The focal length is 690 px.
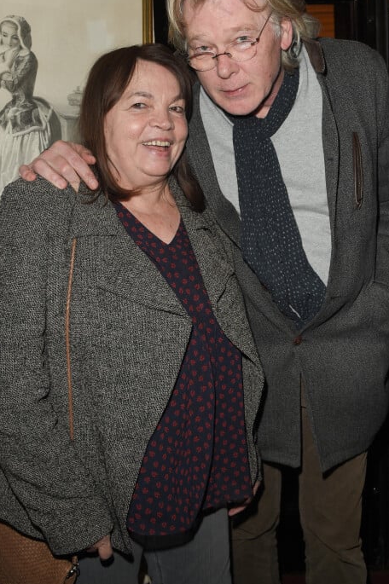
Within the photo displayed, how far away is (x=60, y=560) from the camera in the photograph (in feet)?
4.98

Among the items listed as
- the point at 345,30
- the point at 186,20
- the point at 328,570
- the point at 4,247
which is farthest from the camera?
the point at 345,30

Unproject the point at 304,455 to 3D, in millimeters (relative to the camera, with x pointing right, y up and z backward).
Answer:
(317, -472, -2017)

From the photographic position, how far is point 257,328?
73.5 inches

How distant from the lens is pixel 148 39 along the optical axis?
2055 millimetres

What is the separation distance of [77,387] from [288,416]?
0.65m

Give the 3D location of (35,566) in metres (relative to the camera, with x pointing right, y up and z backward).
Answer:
(-0.35, -0.60, -1.55)

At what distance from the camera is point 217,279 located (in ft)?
5.35

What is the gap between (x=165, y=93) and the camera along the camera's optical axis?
1574 millimetres

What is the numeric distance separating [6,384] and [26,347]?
0.08 meters

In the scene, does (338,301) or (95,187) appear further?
(338,301)

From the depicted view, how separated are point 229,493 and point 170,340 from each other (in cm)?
42

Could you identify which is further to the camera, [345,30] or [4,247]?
[345,30]

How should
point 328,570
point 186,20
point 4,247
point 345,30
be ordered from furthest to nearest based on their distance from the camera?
1. point 345,30
2. point 328,570
3. point 186,20
4. point 4,247

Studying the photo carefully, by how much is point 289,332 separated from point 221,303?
29 centimetres

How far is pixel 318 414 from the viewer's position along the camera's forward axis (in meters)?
1.86

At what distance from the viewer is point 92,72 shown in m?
1.59

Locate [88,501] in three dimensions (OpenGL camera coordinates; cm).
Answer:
(-22, -44, -148)

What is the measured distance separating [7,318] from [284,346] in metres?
0.76

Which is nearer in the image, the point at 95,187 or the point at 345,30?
the point at 95,187

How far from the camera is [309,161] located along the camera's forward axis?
173cm

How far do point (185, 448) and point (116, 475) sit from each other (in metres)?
0.16

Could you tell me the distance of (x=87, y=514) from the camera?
1.47 meters
